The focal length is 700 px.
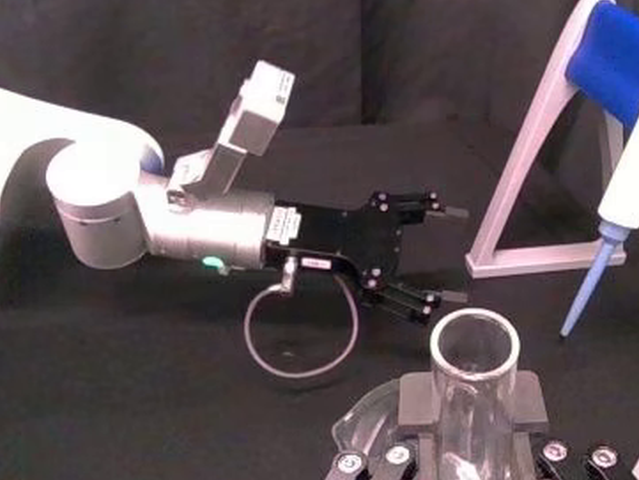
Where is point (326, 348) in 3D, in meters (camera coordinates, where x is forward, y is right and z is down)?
(0.586, 0.008, 0.087)

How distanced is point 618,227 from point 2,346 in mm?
477

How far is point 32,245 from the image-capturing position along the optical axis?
71.0 cm

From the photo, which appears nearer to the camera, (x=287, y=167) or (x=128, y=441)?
(x=128, y=441)

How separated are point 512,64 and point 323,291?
48.1cm

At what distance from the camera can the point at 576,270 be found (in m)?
0.679

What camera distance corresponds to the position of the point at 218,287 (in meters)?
0.655

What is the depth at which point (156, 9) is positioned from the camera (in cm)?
83.3

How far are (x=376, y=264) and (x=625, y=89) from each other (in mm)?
223

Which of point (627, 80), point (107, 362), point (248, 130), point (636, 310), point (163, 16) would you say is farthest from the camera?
point (163, 16)

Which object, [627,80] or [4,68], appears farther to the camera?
[4,68]

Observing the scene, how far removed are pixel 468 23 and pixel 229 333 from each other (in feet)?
1.770

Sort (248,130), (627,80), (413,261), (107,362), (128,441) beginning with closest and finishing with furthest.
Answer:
(248,130), (627,80), (128,441), (107,362), (413,261)

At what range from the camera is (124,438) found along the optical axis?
518 millimetres

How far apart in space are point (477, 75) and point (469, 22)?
0.080 m

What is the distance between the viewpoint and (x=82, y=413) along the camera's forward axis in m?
0.538

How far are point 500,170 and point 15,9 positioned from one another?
59.7 centimetres

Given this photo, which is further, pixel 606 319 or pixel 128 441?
pixel 606 319

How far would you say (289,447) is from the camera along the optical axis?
0.509 meters

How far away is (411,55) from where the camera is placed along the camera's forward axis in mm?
919

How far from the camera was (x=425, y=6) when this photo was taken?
0.879 meters

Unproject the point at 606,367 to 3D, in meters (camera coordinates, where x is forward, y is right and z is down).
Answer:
(0.569, 0.240, 0.108)

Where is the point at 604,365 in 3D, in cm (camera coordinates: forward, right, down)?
(57.1, 23.9, 10.7)
